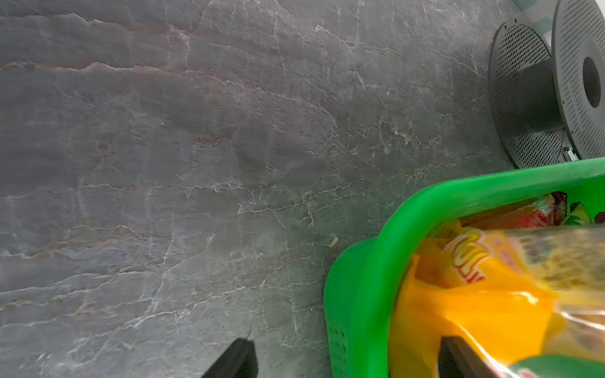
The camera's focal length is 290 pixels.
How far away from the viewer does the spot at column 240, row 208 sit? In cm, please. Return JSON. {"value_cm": 18.2}
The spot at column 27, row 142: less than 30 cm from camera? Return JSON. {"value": true}
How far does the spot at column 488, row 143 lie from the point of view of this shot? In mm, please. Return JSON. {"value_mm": 300}
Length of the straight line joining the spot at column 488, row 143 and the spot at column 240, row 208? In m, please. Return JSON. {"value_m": 0.280}
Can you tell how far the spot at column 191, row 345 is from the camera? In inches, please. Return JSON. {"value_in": 6.5}
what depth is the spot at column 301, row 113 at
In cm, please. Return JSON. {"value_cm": 20.5}
